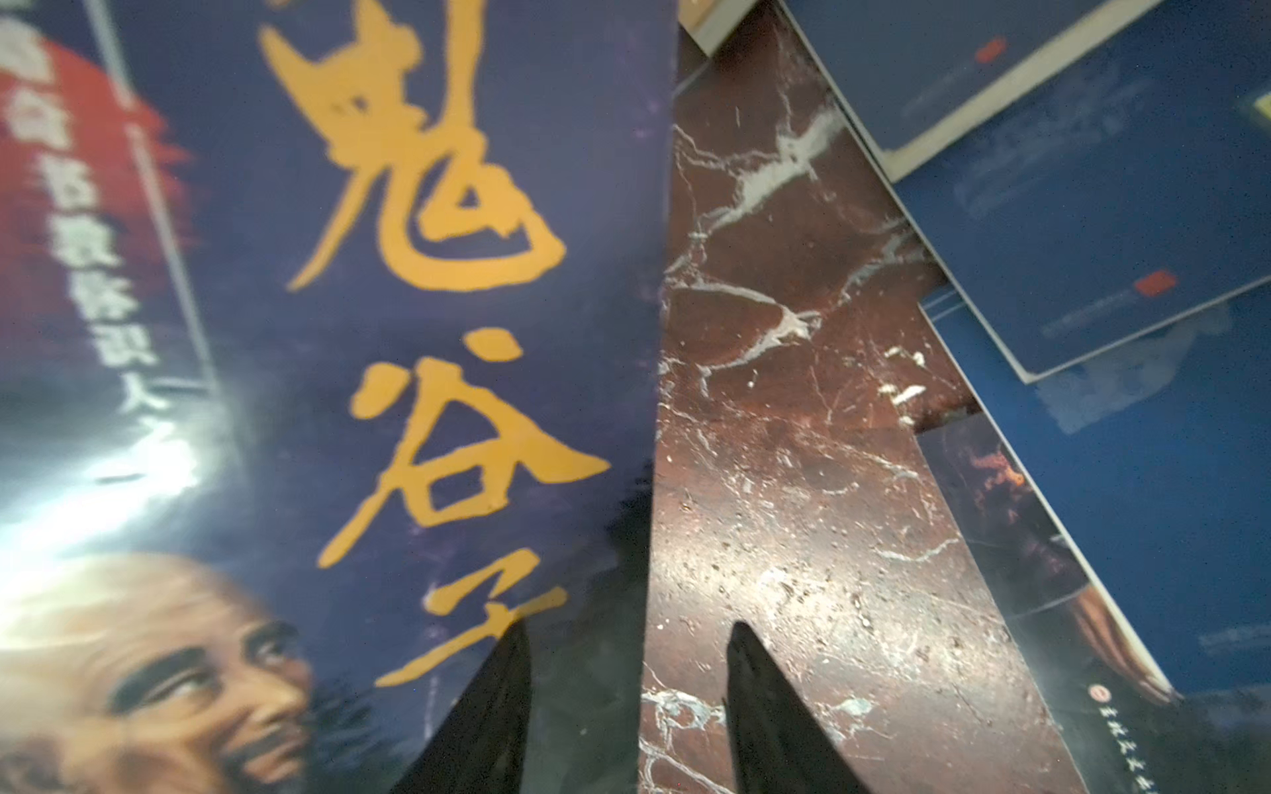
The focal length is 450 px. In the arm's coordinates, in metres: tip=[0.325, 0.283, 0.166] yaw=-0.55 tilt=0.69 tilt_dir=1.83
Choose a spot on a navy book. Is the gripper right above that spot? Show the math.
Navy book: at (1092, 213)
Spot straight below the gripper: (645, 627)
Gap right in the image ≈ 0.103 m
Gap up in the image ≈ 0.104 m
Image right, in the arm's axes = (cos(yaw), sin(yaw)) = (cos(-0.55), sin(-0.55)) = (0.853, -0.523)
Image up, in the arm's axes = (-sin(yaw), cos(yaw)) = (0.523, 0.853)
Move = gap right × image right + gap up × image up = 0.103 × (0.853, -0.523) + 0.104 × (0.523, 0.853) = (0.142, 0.035) m
Target = tip + move = (0.325, 0.283) + (0.142, 0.035) = (0.467, 0.318) m
Length of the move = √(0.142² + 0.035²) = 0.146 m
Lined up (within 0.02 m)? 0.146 ≥ 0.02, so no
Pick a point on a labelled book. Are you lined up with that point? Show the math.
Labelled book: at (924, 64)
Spot straight below the gripper: (645, 627)
Gap right in the image ≈ 0.057 m
Gap up in the image ≈ 0.161 m
Image right, in the arm's axes = (cos(yaw), sin(yaw)) = (cos(-0.55), sin(-0.55)) = (0.853, -0.523)
Image up, in the arm's axes = (-sin(yaw), cos(yaw)) = (0.523, 0.853)
Move = gap right × image right + gap up × image up = 0.057 × (0.853, -0.523) + 0.161 × (0.523, 0.853) = (0.133, 0.108) m
Target = tip + move = (0.325, 0.283) + (0.133, 0.108) = (0.458, 0.391) m
Length of the move = √(0.133² + 0.108²) = 0.171 m
Lined up (within 0.02 m)? 0.171 ≥ 0.02, so no
